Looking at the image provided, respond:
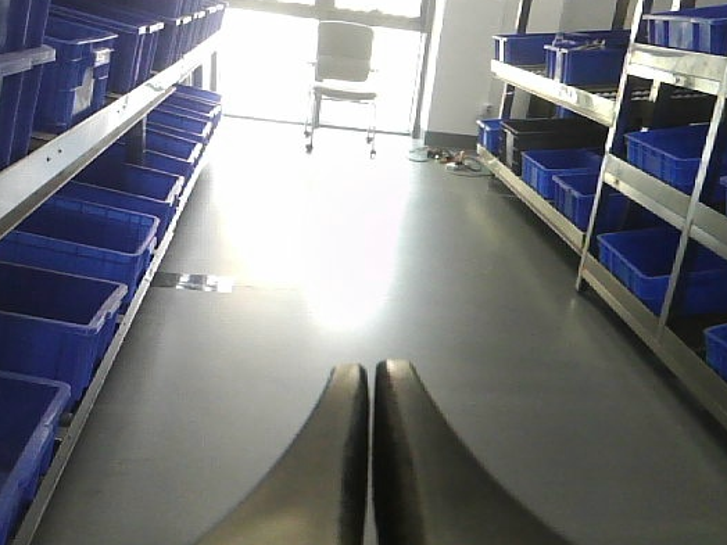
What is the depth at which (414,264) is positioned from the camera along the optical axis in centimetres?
292.2

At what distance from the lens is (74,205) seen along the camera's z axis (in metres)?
1.939

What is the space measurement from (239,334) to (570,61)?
76.94 inches

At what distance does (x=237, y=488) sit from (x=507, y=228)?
7.627ft

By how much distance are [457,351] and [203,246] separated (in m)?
1.240

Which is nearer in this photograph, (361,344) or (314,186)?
(361,344)

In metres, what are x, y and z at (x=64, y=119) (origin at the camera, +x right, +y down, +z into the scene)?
(-0.495, -0.254, 1.136)

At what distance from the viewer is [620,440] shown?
1851 mm

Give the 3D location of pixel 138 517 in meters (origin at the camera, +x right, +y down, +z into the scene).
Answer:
(-0.452, 0.491, 1.415)

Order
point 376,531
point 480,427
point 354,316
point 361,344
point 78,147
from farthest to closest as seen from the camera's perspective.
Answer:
point 354,316 > point 361,344 > point 480,427 > point 78,147 > point 376,531

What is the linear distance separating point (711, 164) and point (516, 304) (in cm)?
88.5

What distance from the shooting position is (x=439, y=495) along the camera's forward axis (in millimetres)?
77

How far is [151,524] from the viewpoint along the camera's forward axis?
140.2cm

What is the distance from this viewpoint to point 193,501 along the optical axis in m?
1.474

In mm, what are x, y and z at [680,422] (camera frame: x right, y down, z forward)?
(888, 419, 1947)

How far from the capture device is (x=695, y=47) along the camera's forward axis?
2.069 m

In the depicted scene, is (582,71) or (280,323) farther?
(582,71)

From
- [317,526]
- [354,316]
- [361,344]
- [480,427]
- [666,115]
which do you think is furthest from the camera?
[666,115]

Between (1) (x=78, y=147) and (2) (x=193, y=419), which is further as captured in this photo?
(2) (x=193, y=419)

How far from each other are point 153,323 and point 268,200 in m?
1.542

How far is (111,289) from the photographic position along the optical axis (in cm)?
154.8

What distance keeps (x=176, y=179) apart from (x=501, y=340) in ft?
4.127

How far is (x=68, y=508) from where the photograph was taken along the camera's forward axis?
1.417 m
